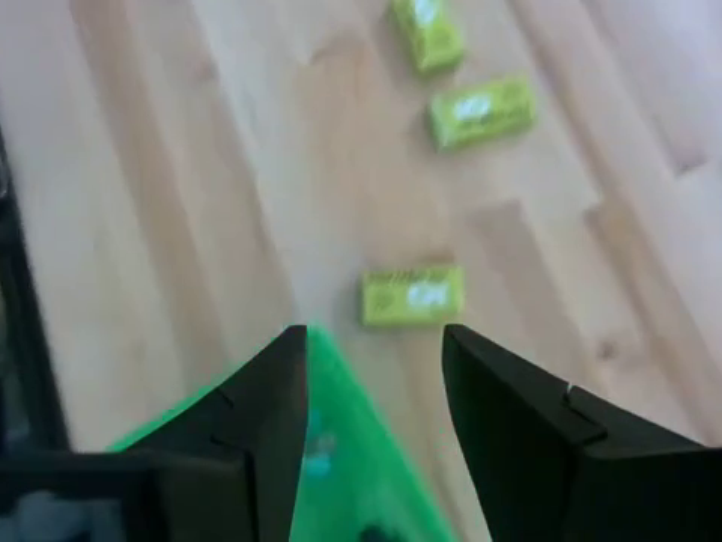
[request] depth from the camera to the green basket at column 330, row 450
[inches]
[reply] 10.0
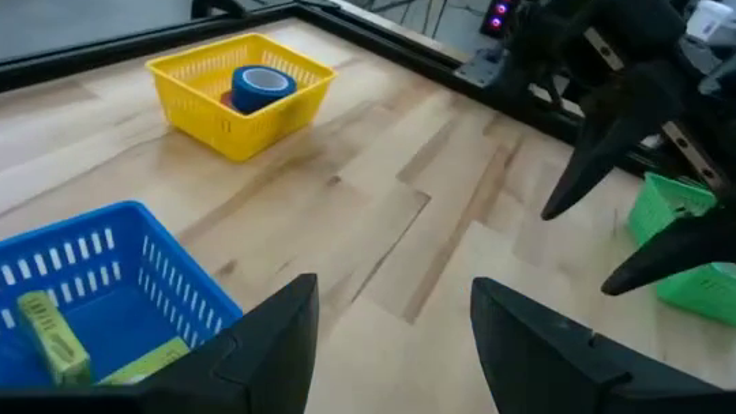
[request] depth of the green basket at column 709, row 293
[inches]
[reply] 16.3
